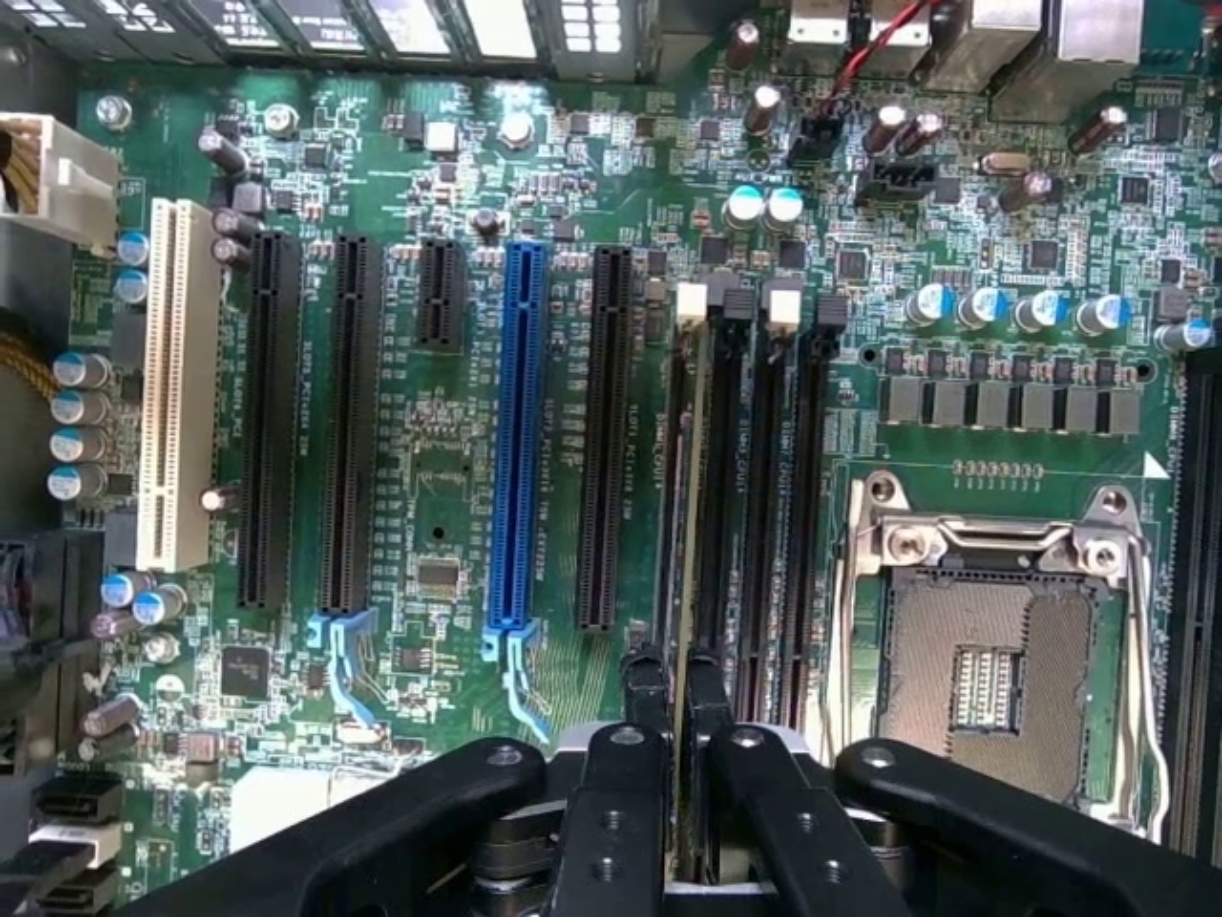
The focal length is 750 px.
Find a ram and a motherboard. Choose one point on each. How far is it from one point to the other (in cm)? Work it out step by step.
Ram: at (682, 499), depth ≈ 18.2 cm
Motherboard: at (442, 478), depth ≈ 18.5 cm
Difference across the image ≈ 5.9 cm
Depth difference = 18.5 - 18.2 = 0.3 cm
Total distance = sqrt(difference across the image^2 + depth difference^2) = sqrt(5.9^2 + 0.3^2) = 5.9 cm
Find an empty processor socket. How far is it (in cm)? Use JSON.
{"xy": [993, 660], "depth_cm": 18.1}
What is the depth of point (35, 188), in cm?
16.1
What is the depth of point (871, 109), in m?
0.180
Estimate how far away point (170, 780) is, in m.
0.188
